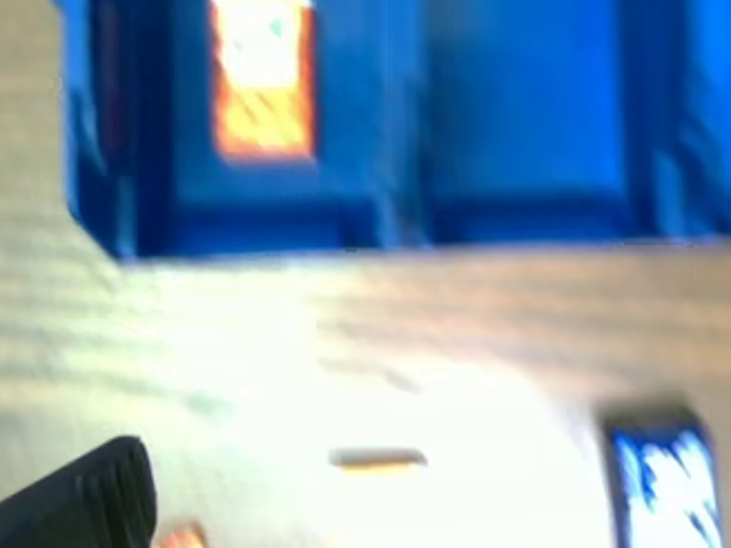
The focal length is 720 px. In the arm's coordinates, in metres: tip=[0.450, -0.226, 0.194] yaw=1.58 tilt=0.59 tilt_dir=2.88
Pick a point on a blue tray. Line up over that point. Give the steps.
Blue tray: pixel (669, 23)
Going straight down, the gripper lands at: (389, 358)
Offset right in the image ≈ 0.092 m
Offset up in the image ≈ 0.121 m
Image right, in the arm's axes = (cos(yaw), sin(yaw)) = (cos(1.58), sin(1.58)) = (-0.009, 1.000)
Image up, in the arm's axes = (-sin(yaw), cos(yaw)) = (-1.000, -0.009)
Move = offset right × image right + offset up × image up = 0.092 × (-0.009, 1.000) + 0.121 × (-1.000, -0.009) = (-0.122, 0.091) m
Goal = tip + move = (0.450, -0.226) + (-0.122, 0.091) = (0.328, -0.135) m
Length of the move = √((-0.122)² + 0.091²) = 0.152 m
Lined up before moving (within 0.02 m)? 0.152 ≥ 0.02, so no
